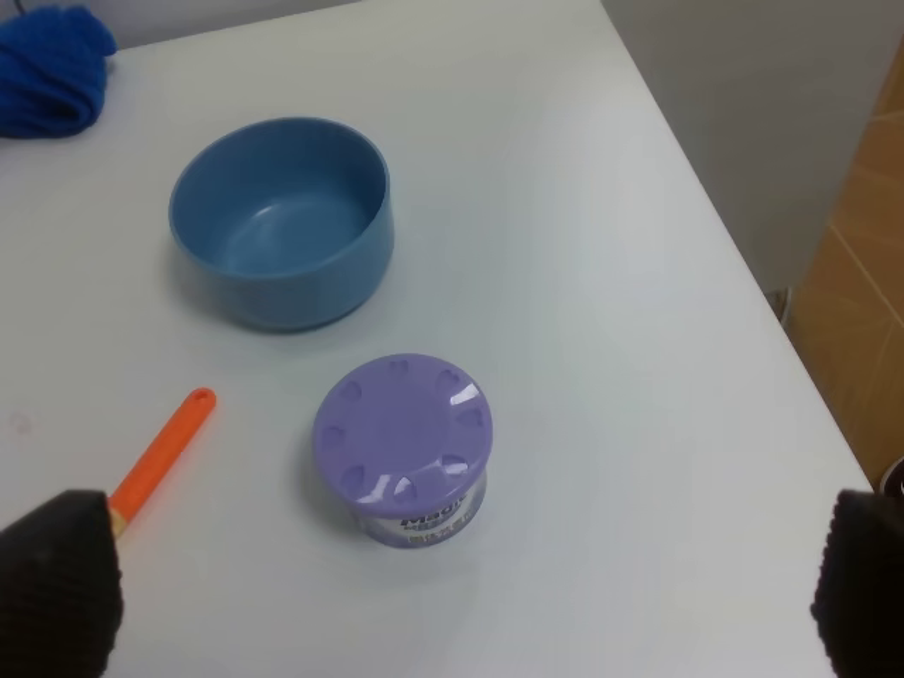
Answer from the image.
Please report the left/right offset of the blue bowl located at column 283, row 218 from the gripper. (in millimeters) Roughly is fine. Use signs: + is right.
-90
Which way should the end effector shift to line up with the purple-lidded tin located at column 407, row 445, left or right?
left
How far ahead, along the approach direction, is the purple-lidded tin from the gripper fingers (millimeters)? Roughly is fine.
212
